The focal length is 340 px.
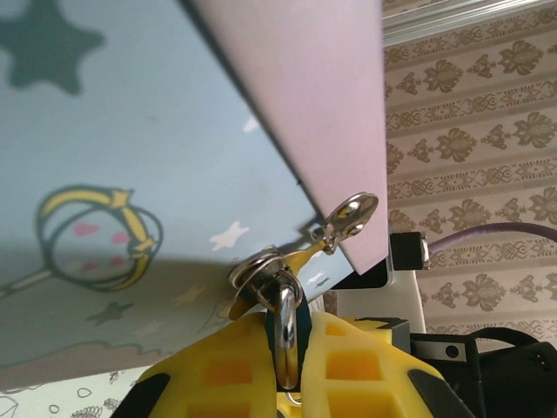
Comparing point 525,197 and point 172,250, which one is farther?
point 525,197

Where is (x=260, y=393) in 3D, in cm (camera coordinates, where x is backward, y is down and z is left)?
(-5.8, 3.1, 0.4)

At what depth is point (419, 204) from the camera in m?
0.662

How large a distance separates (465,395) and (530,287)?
0.572m

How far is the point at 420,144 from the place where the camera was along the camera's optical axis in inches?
26.41

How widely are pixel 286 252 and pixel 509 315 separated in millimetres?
686

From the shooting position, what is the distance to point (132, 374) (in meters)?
0.163

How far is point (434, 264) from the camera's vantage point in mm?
645

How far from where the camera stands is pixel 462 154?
2.126 feet

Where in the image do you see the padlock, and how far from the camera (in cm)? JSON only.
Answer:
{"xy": [287, 331], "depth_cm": 7.1}

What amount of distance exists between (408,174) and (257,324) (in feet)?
2.130

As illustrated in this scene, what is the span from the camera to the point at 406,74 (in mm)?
689

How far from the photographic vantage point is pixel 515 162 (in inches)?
24.48

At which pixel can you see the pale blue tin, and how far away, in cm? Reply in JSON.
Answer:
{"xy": [131, 131], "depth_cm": 3.8}

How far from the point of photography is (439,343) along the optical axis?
0.177m

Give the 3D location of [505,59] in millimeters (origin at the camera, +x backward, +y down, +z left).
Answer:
(-641, -286, -427)

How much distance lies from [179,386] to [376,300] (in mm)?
162

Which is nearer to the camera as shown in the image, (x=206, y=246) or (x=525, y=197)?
(x=206, y=246)

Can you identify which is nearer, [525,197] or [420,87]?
[525,197]
